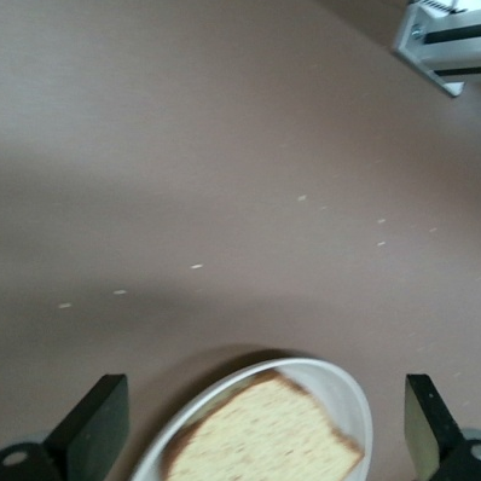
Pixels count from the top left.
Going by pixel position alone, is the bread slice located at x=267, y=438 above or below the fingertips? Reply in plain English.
The bread slice located at x=267, y=438 appears below the fingertips in the image.
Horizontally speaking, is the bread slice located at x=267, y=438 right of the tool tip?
no
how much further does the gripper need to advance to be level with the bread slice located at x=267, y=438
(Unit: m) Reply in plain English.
In the gripper's forward direction, the gap from the tips to the bread slice located at x=267, y=438 measures 0.167m.
